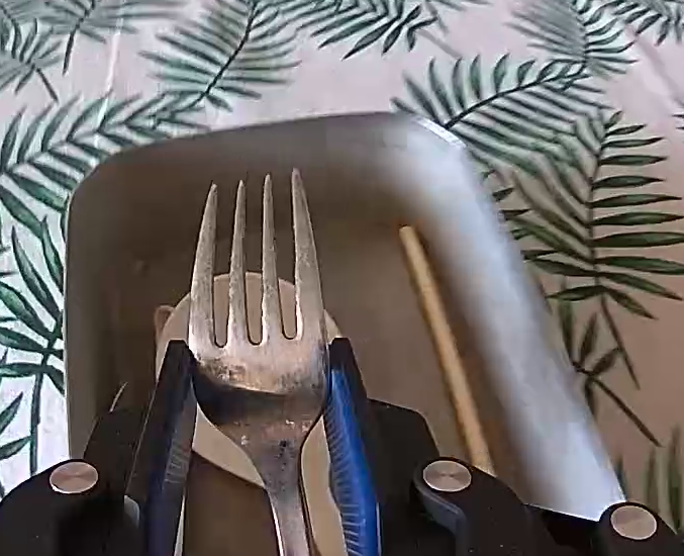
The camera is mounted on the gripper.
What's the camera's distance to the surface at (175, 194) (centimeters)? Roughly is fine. Looks like 20 cm.
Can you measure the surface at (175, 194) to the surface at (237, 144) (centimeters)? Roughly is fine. Around 3 cm, point to point.
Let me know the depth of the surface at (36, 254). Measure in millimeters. Estimated at 219 mm.
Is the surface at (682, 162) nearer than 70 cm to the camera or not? yes
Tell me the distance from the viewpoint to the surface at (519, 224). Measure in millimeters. Around 245 mm.
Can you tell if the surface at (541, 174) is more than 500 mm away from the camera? no
